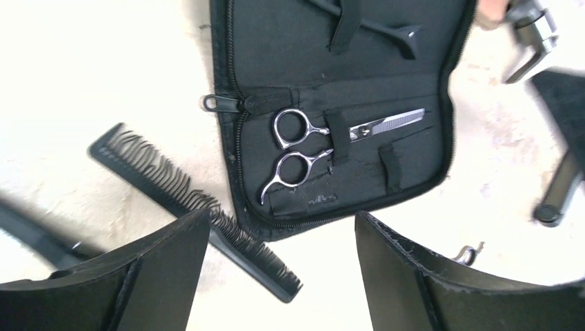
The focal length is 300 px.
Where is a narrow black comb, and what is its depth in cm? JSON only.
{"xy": [179, 193], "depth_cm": 18.3}
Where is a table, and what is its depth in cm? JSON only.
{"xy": [103, 69], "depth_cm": 15.7}
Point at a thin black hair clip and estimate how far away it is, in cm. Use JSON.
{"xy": [377, 26], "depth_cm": 19.9}
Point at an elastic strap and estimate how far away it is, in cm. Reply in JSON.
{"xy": [339, 124], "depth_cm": 22.2}
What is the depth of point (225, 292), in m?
0.206
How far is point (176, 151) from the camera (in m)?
0.180
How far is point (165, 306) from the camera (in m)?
0.098
